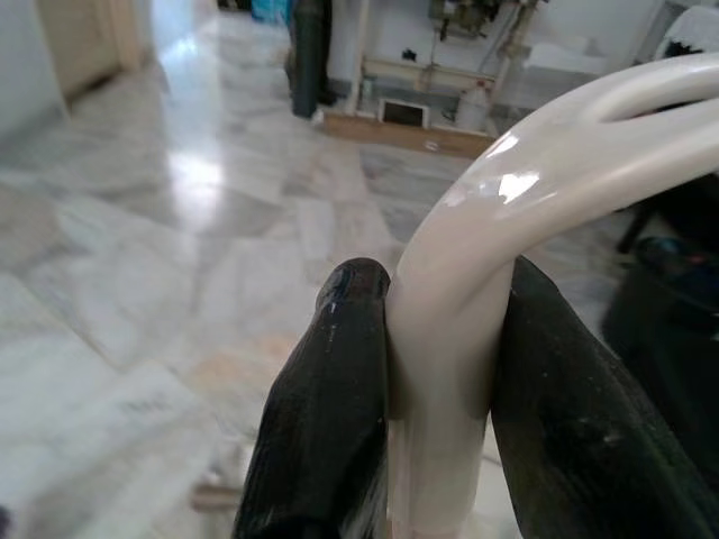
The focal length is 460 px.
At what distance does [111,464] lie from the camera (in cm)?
81.5

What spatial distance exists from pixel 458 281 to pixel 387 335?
1.6 cm

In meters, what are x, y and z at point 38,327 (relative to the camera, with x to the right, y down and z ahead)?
(-0.705, 0.144, 0.984)

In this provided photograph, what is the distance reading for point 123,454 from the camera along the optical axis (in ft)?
2.713

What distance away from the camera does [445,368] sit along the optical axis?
0.071 meters

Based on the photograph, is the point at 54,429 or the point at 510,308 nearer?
the point at 510,308

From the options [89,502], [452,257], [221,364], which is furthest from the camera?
[221,364]

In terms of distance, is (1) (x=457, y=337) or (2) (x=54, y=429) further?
(2) (x=54, y=429)

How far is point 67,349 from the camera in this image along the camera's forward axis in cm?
95.2

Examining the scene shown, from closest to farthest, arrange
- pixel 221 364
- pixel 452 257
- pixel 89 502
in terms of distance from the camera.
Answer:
pixel 452 257 → pixel 89 502 → pixel 221 364

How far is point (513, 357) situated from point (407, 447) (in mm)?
32

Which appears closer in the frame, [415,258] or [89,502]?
[415,258]

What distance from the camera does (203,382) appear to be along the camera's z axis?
942 mm

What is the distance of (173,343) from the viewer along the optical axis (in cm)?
100.4

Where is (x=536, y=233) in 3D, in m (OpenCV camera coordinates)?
(0.022, -0.004, 0.058)

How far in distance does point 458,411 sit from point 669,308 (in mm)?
1182

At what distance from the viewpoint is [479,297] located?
65mm

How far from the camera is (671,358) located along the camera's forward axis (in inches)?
34.02

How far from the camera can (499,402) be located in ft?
0.232

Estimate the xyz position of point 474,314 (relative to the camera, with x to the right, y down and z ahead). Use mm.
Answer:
(17, 8, 66)

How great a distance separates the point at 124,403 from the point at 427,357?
98.2cm

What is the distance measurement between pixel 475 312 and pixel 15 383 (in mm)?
1103
